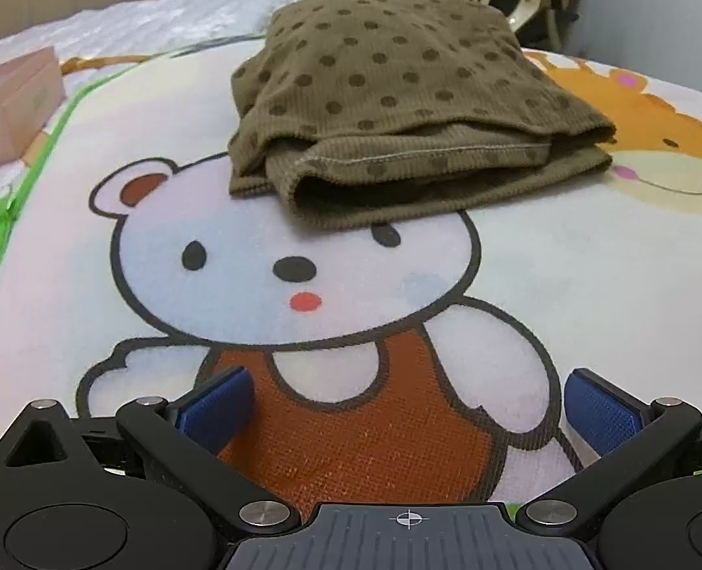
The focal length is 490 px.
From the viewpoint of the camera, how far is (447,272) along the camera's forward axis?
0.20 m

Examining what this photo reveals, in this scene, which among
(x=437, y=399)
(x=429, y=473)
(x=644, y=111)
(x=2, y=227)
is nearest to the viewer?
(x=429, y=473)

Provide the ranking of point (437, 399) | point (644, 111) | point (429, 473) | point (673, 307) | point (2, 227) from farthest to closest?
point (644, 111), point (2, 227), point (673, 307), point (437, 399), point (429, 473)

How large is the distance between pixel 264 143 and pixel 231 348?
115 millimetres

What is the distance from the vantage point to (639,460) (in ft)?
0.22

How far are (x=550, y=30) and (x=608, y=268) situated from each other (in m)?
1.09

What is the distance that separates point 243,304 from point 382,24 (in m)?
0.21

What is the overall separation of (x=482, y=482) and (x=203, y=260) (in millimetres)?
146

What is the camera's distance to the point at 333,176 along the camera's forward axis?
213 mm

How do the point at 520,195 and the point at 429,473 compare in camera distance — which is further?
the point at 520,195

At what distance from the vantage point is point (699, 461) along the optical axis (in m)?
0.07

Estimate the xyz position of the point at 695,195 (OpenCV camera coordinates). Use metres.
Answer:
(0.221, -0.055, 0.251)

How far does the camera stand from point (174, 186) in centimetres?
25.4

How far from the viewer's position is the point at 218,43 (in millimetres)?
475

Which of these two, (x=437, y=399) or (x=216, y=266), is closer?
(x=437, y=399)

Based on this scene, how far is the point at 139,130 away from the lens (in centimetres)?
31.4

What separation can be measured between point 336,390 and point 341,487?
35 millimetres

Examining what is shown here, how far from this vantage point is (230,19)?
2.321 feet

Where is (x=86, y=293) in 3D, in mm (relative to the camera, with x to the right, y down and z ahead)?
(-116, 5, 189)

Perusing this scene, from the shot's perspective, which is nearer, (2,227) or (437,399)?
(437,399)

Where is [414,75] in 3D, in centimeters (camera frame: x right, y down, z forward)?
(3.5, -12.1, 26.0)

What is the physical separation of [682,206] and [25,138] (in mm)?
505

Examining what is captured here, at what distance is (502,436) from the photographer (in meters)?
0.14
